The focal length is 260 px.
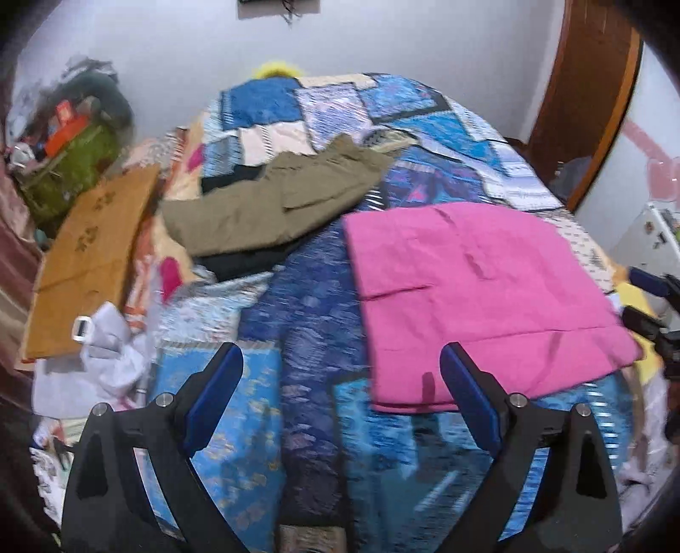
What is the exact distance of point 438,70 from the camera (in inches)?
48.72

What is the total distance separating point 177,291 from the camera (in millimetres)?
283

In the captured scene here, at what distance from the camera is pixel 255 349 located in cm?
23.6

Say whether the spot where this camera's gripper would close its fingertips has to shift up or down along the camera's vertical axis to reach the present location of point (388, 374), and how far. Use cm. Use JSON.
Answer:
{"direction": "down", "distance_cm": 2.4}

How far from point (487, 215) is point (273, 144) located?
0.478m

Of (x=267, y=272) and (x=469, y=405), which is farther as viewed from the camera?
(x=267, y=272)

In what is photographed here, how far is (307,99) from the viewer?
58.0cm

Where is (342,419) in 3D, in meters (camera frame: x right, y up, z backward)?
(0.001, -0.092, -0.147)

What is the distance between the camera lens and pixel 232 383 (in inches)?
3.70

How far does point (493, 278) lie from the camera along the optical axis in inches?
7.40

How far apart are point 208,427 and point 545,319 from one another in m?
0.227

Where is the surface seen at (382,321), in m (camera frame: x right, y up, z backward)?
(0.027, -0.031, -0.169)

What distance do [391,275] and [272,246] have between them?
194 mm

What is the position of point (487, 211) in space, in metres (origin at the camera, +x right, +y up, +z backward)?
(0.162, 0.069, -0.252)

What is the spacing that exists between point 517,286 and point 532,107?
253.8cm

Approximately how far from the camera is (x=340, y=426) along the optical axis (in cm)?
14.3

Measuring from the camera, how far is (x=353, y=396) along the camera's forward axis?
0.521ft

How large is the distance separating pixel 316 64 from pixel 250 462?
1.605m

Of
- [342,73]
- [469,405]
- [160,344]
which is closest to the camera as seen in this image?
[469,405]

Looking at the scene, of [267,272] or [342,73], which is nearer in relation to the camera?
[267,272]

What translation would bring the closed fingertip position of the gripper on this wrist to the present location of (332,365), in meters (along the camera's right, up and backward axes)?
(-0.006, -0.031, -0.050)

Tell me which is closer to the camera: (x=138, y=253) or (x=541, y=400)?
(x=541, y=400)

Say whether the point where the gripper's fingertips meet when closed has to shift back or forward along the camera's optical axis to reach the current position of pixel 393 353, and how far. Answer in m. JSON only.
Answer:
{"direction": "forward", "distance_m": 0.022}

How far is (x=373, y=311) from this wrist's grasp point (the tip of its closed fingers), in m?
0.051

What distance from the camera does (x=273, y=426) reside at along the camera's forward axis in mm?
169

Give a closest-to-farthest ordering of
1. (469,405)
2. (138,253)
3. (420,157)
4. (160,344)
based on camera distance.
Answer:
(469,405), (160,344), (420,157), (138,253)

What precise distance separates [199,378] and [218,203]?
0.355 metres
